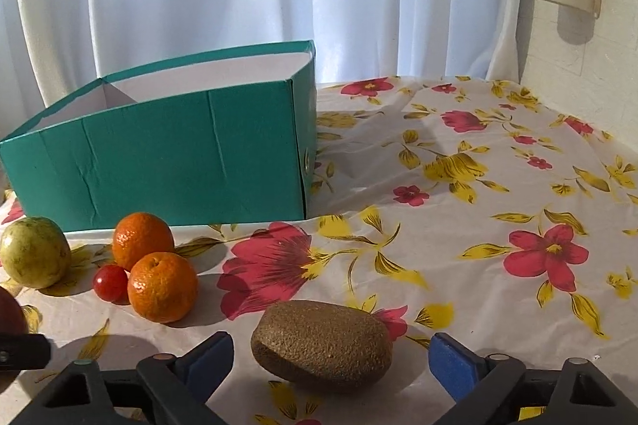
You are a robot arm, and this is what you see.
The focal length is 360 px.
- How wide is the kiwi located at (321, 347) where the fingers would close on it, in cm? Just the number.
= 4.2
